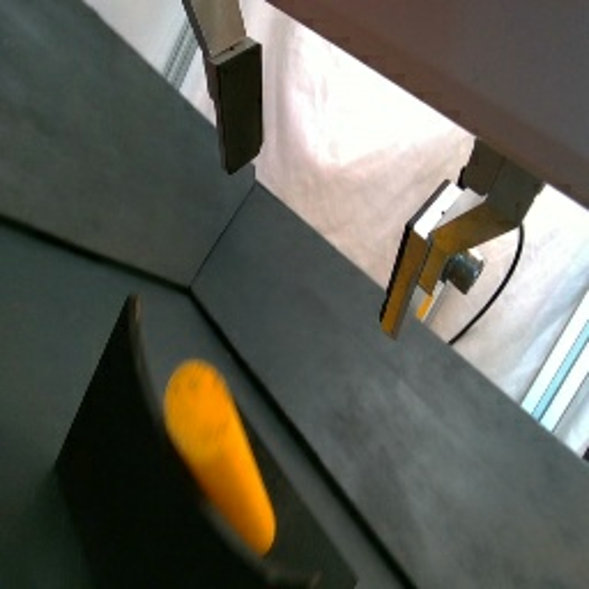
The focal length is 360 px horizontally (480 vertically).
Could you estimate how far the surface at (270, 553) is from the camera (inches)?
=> Around 7.8in.
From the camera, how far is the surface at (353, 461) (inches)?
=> Around 13.4in.
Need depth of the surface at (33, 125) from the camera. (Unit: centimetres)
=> Around 32.4cm.
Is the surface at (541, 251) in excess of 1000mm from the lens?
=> No.
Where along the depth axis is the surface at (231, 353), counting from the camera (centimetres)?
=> Around 42.2cm.
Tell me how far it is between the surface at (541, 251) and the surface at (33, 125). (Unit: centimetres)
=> Around 60.0cm.
